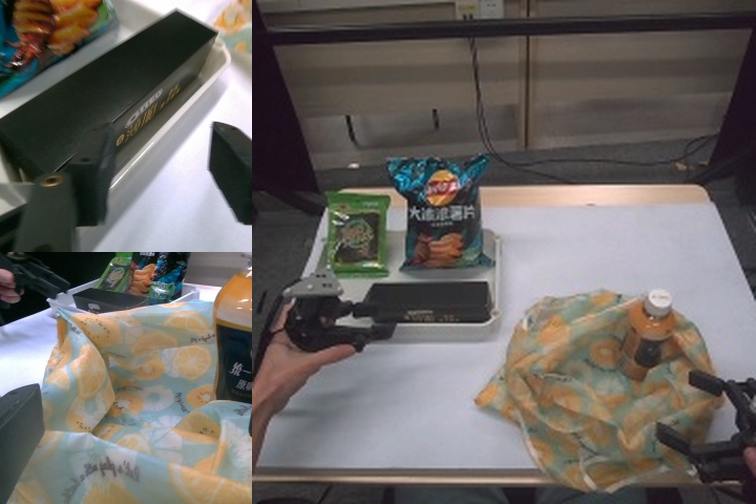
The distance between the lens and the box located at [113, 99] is 5.7 in.
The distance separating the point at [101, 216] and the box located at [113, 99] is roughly 3.3 in.
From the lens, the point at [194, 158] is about 7.4 in away.
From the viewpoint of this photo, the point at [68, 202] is 2.4 in away.
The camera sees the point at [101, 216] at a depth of 3.1 in.
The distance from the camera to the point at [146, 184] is 6.8 in.
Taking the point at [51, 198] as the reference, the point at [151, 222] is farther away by 3.7 in.
